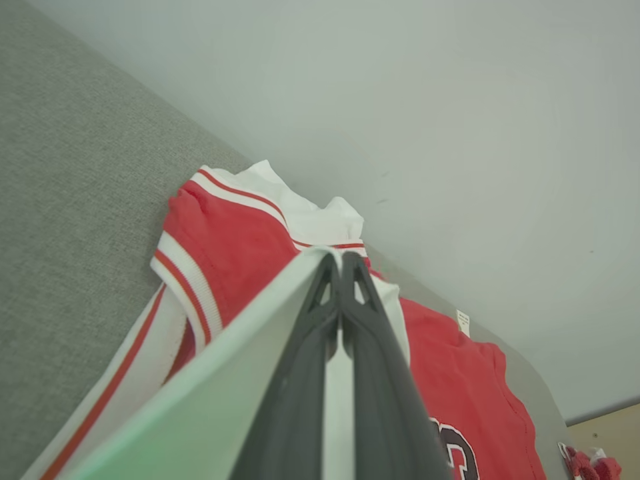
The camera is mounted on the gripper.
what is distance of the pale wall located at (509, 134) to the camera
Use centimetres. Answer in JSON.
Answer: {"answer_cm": 42.4}
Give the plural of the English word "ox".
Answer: Oxen
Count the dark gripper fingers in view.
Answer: There are two dark gripper fingers.
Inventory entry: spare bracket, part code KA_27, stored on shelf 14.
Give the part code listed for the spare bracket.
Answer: The part code for the spare bracket is KA_27.
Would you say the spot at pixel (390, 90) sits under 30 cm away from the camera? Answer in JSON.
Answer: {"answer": false}
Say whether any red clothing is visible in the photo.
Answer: Yes, there is.
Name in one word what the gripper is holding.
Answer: Cloth
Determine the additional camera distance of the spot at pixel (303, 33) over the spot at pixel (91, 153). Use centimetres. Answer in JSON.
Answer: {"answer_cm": 17.7}
